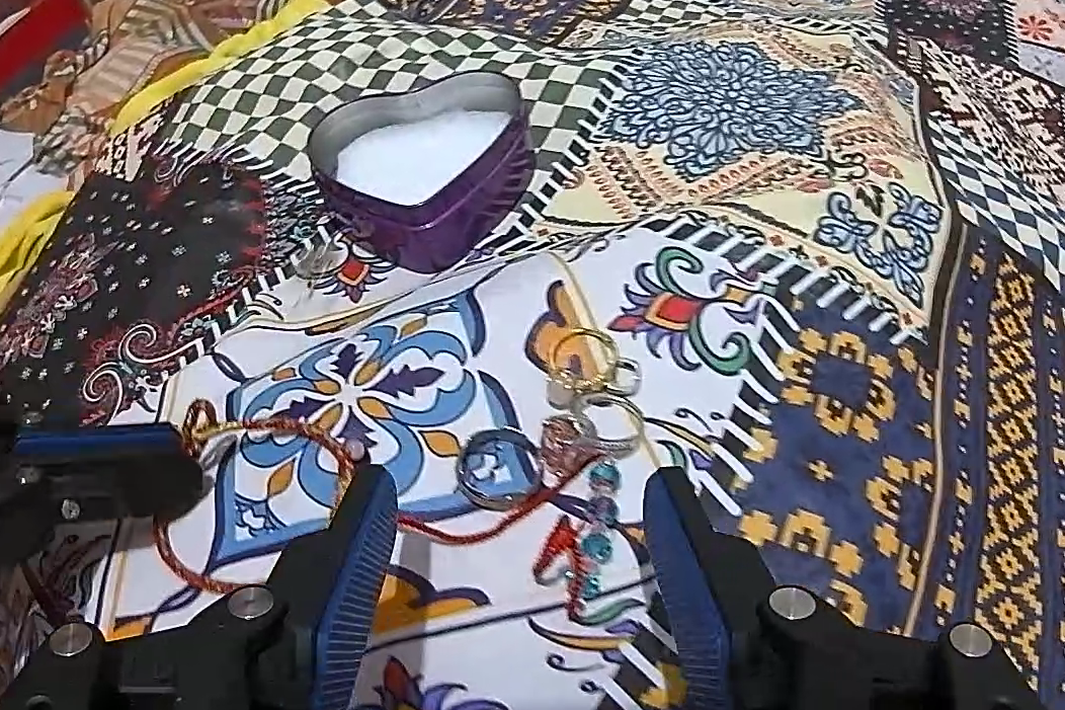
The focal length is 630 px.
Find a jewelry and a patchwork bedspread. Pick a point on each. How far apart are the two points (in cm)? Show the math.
Jewelry: pixel (490, 448), depth ≈ 16.1 cm
Patchwork bedspread: pixel (862, 196), depth ≈ 20.7 cm
Gap across the image ≈ 16.0 cm
Depth gap = 20.7 - 16.1 = 4.6 cm
Distance = √(gap across the image² + depth gap²) = √(16.0² + 4.6²) = 16.6 cm
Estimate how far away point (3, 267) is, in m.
0.484
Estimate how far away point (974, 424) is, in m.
0.168
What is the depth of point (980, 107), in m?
0.323
